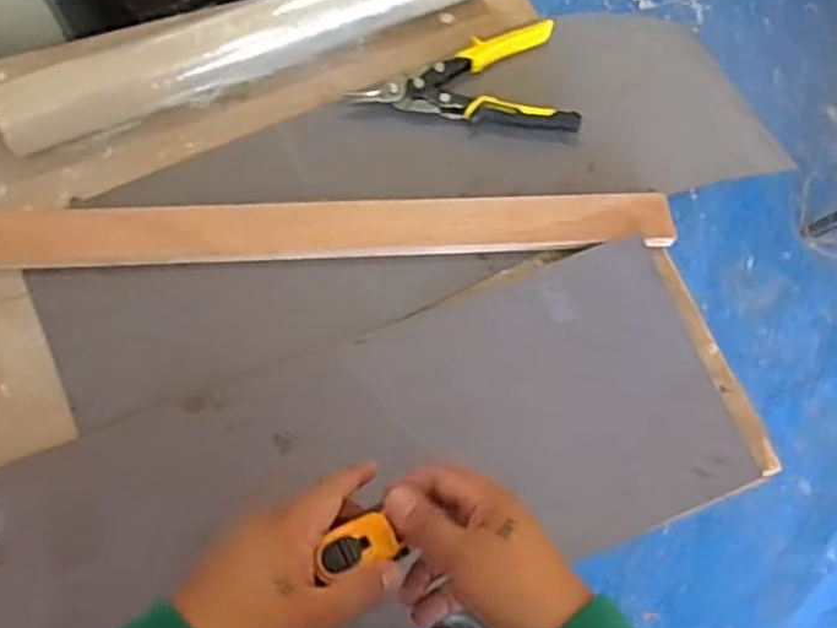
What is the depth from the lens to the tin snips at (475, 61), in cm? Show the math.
Edge pixels: (345, 99), (549, 41)
Actual size across the view ~ 22.3 cm
Size in the image = sqrt((549 - 345)**2 + (99 - 41)**2) = 212 px
Focal length ~ 750 px
Distance = focal length * actual size / size in the image = 750 * 22.3 / 212 = 78.9 cm
